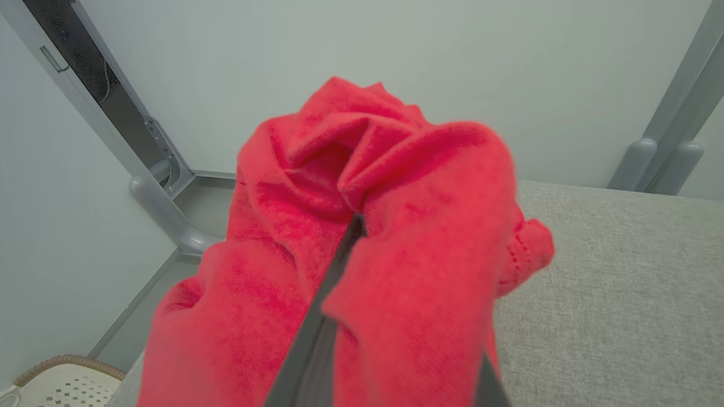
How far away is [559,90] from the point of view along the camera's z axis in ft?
1.473

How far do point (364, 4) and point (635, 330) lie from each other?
47.6 centimetres

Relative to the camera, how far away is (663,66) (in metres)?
0.387

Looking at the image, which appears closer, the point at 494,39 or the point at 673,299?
the point at 673,299

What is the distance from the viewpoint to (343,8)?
45.7cm

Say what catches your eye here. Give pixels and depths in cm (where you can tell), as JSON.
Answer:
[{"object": "grey fabric table", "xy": [643, 313], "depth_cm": 17.0}, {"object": "pale perforated basket", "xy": [46, 398], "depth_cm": 43.9}, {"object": "garment", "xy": [416, 249]}]

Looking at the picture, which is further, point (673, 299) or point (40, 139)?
point (40, 139)

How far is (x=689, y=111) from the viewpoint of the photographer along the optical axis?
1.360ft

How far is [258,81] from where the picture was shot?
58.8 centimetres

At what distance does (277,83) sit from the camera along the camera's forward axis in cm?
57.9

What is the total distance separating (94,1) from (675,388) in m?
0.886

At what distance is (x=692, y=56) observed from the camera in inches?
14.50

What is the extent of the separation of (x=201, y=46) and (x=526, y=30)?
0.534 metres

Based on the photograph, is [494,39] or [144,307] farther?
[144,307]

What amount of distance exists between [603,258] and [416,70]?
1.275ft

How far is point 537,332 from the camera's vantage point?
0.172 metres

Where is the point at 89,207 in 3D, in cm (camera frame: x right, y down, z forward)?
(-41.0, 0.6, 48.2)

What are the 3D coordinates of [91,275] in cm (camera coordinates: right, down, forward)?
(-42.4, 11.3, 50.1)
